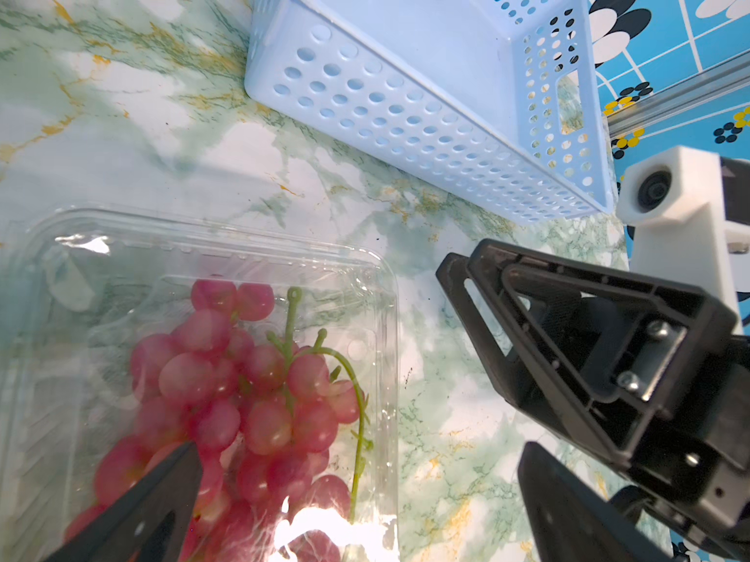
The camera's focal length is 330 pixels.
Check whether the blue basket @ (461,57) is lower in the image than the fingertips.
no
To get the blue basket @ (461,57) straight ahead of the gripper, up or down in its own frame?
up
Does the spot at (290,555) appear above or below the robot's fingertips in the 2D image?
below
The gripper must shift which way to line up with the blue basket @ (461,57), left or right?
right
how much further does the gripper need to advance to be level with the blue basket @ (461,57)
around 34 cm
